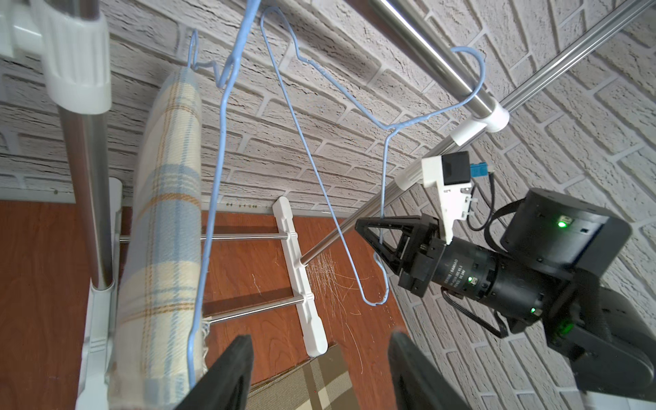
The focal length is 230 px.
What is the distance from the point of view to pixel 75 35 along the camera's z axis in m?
0.113

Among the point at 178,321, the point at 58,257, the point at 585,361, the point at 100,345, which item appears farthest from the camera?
the point at 58,257

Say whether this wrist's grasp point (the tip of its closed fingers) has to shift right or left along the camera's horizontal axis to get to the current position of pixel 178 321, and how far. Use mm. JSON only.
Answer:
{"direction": "left", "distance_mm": 109}

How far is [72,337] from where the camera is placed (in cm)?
33.3

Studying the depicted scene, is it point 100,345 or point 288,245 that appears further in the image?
point 288,245

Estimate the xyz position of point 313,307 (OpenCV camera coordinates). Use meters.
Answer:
(-0.023, 0.212, 0.542)

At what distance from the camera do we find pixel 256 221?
0.616 meters

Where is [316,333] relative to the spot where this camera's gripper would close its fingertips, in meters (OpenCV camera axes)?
(-0.013, 0.205, 0.421)

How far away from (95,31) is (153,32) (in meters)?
0.229

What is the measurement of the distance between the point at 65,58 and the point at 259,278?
479 mm

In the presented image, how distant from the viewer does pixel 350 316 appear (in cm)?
64.2

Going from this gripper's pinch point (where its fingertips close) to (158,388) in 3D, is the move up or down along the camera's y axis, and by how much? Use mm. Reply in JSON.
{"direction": "down", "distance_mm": 62}

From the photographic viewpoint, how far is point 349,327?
2.038 feet

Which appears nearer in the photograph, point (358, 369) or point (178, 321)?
point (178, 321)

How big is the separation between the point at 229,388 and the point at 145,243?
6.78 inches

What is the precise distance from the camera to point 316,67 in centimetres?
37.9

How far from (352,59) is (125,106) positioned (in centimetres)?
36.3

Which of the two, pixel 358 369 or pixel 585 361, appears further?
pixel 358 369

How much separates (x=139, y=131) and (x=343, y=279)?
22.62 inches

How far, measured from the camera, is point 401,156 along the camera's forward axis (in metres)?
0.690

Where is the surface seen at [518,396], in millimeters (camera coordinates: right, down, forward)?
(495, 438, 580)

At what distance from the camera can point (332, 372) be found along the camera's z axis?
20.94 inches

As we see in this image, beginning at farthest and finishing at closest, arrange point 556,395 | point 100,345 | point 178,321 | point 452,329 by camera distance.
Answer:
point 452,329 → point 556,395 → point 100,345 → point 178,321

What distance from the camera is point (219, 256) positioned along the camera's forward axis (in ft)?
1.685

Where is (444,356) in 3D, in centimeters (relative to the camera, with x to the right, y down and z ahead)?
(37.9, 42.1, 71.5)

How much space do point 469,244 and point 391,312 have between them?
55.1cm

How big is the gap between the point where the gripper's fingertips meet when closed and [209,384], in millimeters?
44
